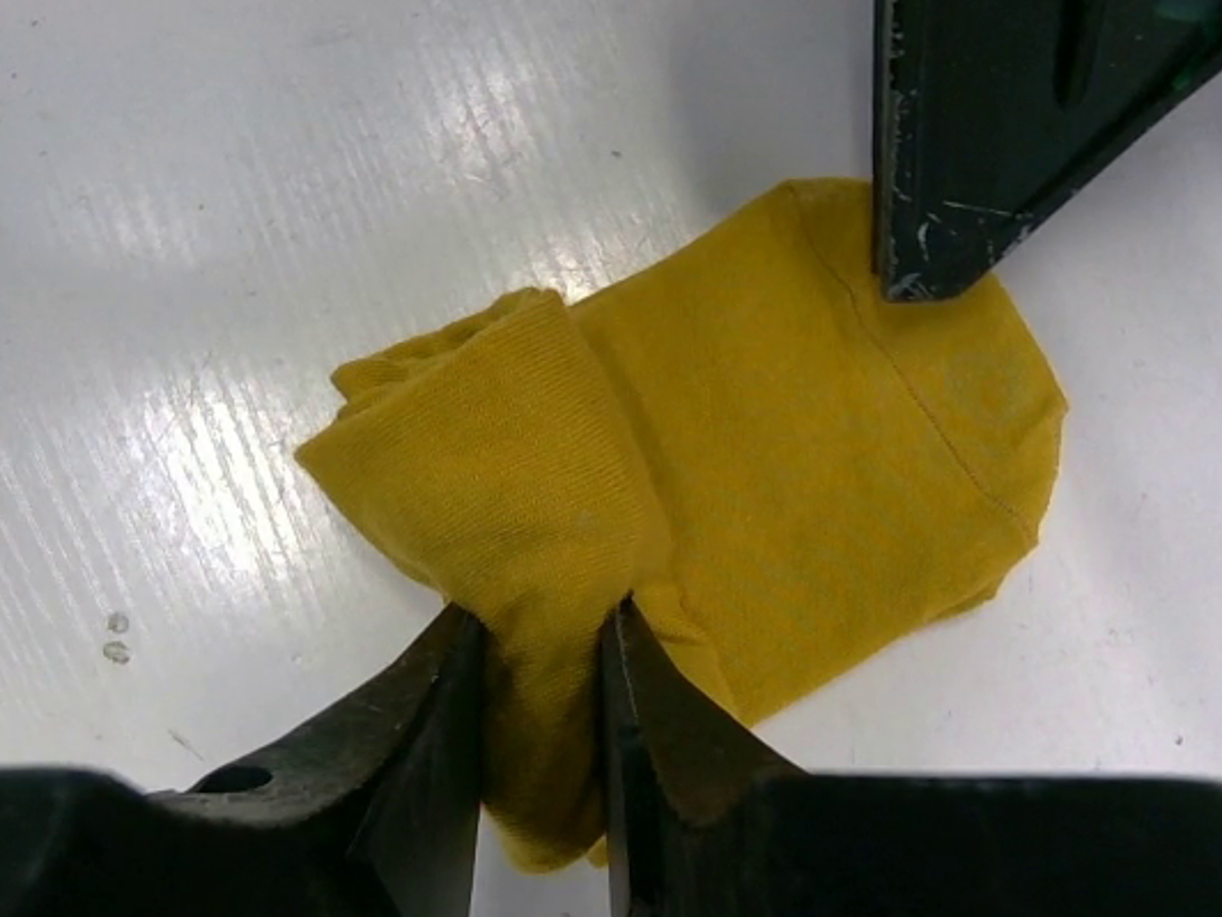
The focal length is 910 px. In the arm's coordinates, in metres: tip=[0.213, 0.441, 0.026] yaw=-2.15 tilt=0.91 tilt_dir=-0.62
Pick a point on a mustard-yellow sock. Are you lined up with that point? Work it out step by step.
Mustard-yellow sock: at (759, 449)
Spot straight below the gripper: (544, 615)
Offset right in the picture ≈ 0.038 m
Offset up in the picture ≈ 0.028 m
Picture right, in the arm's axes = (cos(yaw), sin(yaw)) = (cos(-2.15), sin(-2.15)) = (-0.547, -0.837)
Picture up, in the arm's axes = (-sin(yaw), cos(yaw)) = (0.837, -0.547)
Move = offset right × picture right + offset up × picture up = 0.038 × (-0.547, -0.837) + 0.028 × (0.837, -0.547) = (0.003, -0.047) m
Goal = tip + move = (0.213, 0.441) + (0.003, -0.047) = (0.216, 0.394) m
Length of the move = √(0.003² + (-0.047)²) = 0.047 m
Lined up (within 0.02 m)? 0.047 ≥ 0.02, so no
